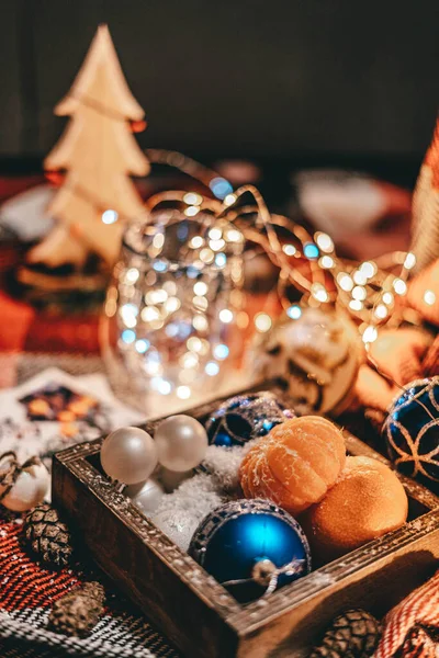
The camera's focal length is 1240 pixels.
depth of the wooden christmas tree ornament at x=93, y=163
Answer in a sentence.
The depth of the wooden christmas tree ornament at x=93, y=163 is 35.3 inches.
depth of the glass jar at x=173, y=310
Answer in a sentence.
The depth of the glass jar at x=173, y=310 is 32.2 inches.
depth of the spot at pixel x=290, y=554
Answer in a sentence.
The depth of the spot at pixel x=290, y=554 is 23.4 inches.
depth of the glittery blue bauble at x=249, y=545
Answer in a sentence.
The depth of the glittery blue bauble at x=249, y=545 is 23.3 inches.
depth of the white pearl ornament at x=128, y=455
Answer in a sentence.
The depth of the white pearl ornament at x=128, y=455 is 25.3 inches.
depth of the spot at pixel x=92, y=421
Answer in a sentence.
The depth of the spot at pixel x=92, y=421 is 31.2 inches.
